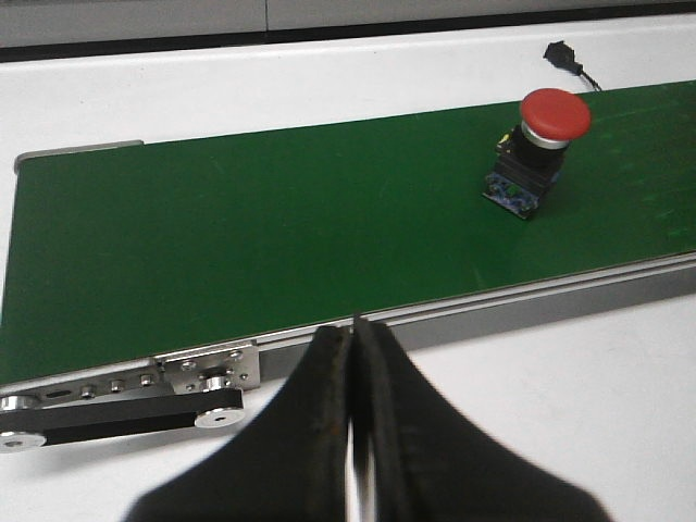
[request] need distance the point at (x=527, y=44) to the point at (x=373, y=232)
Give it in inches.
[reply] Around 14.0 inches
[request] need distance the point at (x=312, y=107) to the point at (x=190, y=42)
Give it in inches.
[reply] Around 5.6 inches
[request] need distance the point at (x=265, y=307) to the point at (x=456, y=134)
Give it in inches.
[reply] Around 7.4 inches
